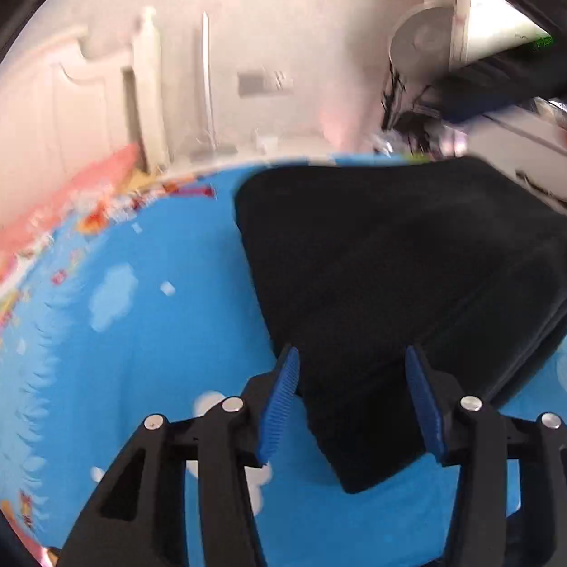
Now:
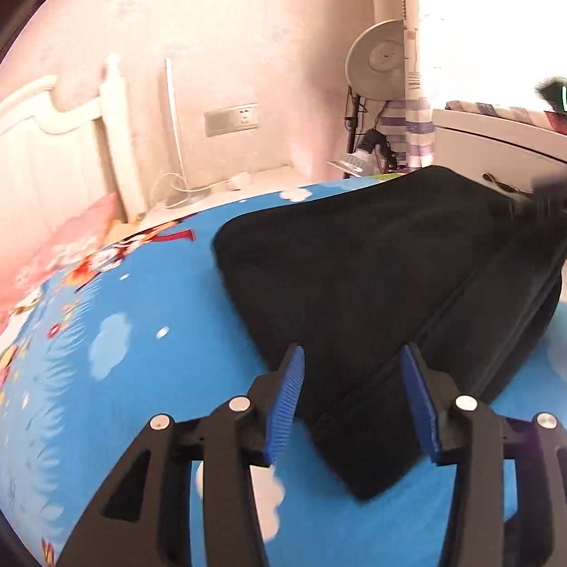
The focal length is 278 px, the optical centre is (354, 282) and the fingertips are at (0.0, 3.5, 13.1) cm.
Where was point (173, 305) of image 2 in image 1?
[185, 262]
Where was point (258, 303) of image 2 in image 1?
[275, 269]
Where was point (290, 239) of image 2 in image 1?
[316, 207]
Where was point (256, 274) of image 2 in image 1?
[276, 238]
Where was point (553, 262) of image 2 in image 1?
out of view
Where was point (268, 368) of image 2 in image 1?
[272, 347]
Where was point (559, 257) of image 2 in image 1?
out of view
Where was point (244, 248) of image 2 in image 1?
[264, 211]
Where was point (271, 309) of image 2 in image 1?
[288, 278]
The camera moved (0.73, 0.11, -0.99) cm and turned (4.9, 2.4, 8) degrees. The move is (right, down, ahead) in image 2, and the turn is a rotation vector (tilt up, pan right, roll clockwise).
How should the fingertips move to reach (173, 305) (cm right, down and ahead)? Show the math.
Match in image 1: (185, 262)
Lens distortion: too large to triangulate
Estimated depth ≈ 26.0 cm
Right of the camera ≈ -20.0 cm
Down from the camera ≈ 2.5 cm
Offset = (right, down, depth) - fingertips = (-20.0, 2.5, 26.0) - (0.0, 3.5, 13.1) = (-20.0, -1.0, 12.9) cm
Is that point where the fingertips would close? no
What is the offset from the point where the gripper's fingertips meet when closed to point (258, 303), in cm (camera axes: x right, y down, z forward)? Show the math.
Match in image 1: (275, 269)
Lens distortion: small
Corrected for the turn = (275, 269) rotated by (-4.9, -2.4, -8) degrees = (263, 305)
Disparity in x = 263 - 258 = 5 px, too small to triangulate
Estimated depth ≈ 21.4 cm
Right of the camera ≈ -7.7 cm
Down from the camera ≈ 1.7 cm
Offset = (right, down, depth) - fingertips = (-7.7, 1.7, 21.4) - (0.0, 3.5, 13.1) = (-7.7, -1.8, 8.3) cm
Is that point where the fingertips would close? no
